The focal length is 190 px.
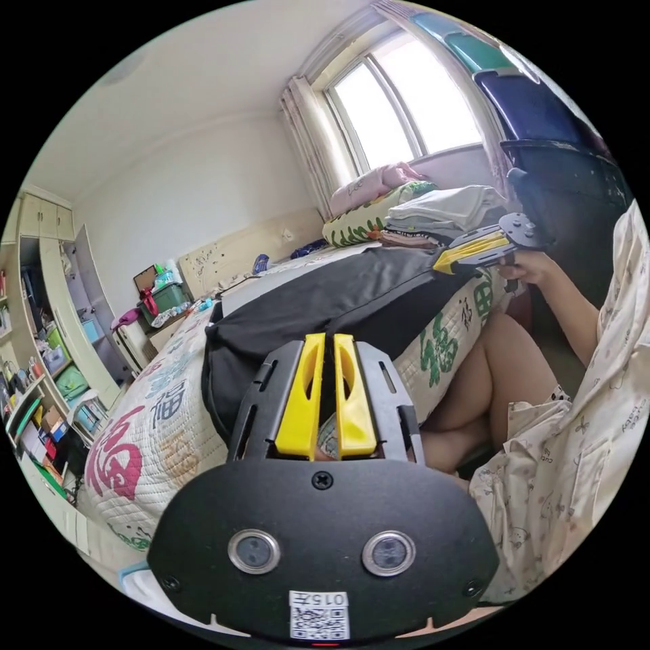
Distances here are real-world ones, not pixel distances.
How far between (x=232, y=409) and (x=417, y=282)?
0.429 m

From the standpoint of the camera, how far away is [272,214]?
302.7cm

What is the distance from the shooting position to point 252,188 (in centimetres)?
270.0

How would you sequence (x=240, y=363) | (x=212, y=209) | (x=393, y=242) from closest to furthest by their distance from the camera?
(x=240, y=363) < (x=393, y=242) < (x=212, y=209)

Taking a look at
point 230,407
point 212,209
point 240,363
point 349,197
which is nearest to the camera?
point 230,407

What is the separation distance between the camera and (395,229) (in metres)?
0.991

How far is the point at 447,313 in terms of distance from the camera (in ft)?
1.436

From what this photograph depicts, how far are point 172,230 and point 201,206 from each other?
2.073 feet

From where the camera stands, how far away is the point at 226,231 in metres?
2.767

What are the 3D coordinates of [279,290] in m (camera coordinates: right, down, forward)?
(-0.166, -0.144, 0.635)

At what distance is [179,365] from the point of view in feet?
1.749

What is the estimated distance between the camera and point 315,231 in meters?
3.469

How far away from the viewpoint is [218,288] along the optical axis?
2470 millimetres

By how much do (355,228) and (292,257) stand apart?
65.98 inches

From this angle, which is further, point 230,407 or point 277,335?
point 277,335

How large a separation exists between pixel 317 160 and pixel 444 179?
7.264 feet

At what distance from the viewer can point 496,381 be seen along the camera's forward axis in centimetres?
48.6

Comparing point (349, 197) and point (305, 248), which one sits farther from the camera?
point (305, 248)

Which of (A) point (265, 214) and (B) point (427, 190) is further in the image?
(A) point (265, 214)

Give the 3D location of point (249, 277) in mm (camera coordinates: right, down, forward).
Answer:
(-1158, -810, 2627)

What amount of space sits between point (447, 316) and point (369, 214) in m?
1.518

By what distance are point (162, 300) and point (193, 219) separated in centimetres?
145.9

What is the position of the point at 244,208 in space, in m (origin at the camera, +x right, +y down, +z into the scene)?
(-1.466, -2.195, 2.771)
